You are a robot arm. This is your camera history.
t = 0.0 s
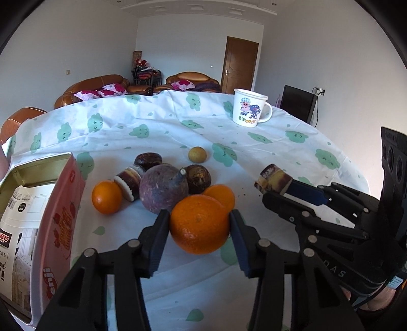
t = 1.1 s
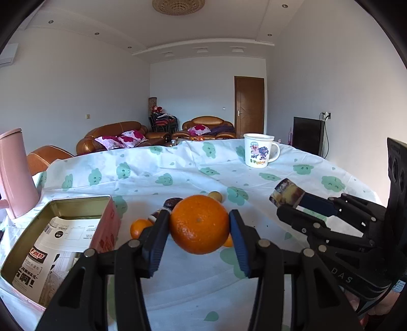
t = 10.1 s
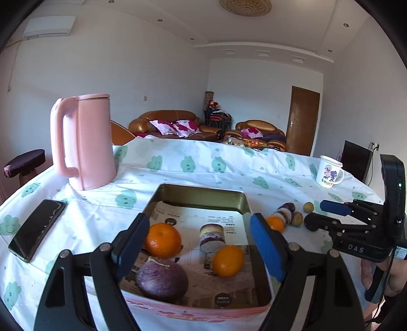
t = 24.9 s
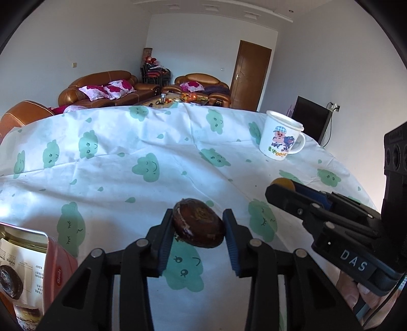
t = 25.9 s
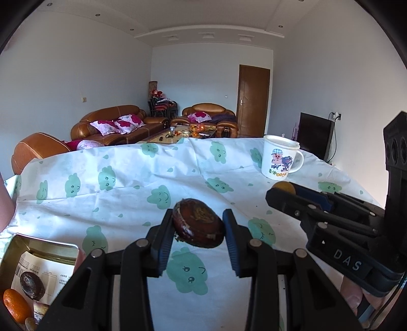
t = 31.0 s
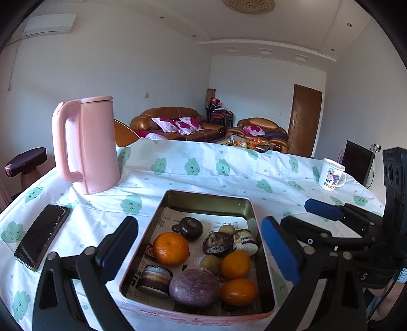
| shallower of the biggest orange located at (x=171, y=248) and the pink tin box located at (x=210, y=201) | biggest orange |
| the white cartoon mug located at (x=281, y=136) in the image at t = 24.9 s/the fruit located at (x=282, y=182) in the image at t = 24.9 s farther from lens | white cartoon mug |
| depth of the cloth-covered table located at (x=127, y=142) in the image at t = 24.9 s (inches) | 10.8 |
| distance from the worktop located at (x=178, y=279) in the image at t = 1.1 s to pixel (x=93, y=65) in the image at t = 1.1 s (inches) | 141.3 |
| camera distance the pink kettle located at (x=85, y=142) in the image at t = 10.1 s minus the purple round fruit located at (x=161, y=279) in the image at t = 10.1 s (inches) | 6.3 |
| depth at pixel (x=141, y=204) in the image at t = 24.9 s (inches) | 7.1 |
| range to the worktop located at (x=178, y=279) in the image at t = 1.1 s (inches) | 5.5 |
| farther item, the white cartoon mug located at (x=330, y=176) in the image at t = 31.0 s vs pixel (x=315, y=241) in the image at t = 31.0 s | white cartoon mug located at (x=330, y=176) in the image at t = 31.0 s |
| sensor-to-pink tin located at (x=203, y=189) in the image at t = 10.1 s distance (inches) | 10.6 |
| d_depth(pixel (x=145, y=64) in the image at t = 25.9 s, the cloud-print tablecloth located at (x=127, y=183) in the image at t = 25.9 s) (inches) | 124.9 |
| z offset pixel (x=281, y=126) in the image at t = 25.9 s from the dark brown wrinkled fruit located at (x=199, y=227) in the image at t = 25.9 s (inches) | 118.0 |
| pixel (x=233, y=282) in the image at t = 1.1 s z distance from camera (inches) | 5.3 |
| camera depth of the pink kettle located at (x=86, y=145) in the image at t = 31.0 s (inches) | 10.2 |
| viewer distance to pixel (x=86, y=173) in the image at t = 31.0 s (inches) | 11.0 |
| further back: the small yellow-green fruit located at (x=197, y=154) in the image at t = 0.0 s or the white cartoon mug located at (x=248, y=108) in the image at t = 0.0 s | white cartoon mug |
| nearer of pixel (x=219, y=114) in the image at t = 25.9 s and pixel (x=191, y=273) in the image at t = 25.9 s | pixel (x=191, y=273) in the image at t = 25.9 s |
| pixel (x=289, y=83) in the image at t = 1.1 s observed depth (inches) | 87.6 |
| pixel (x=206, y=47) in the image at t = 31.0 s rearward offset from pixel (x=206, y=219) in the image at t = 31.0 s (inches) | 122.1 |
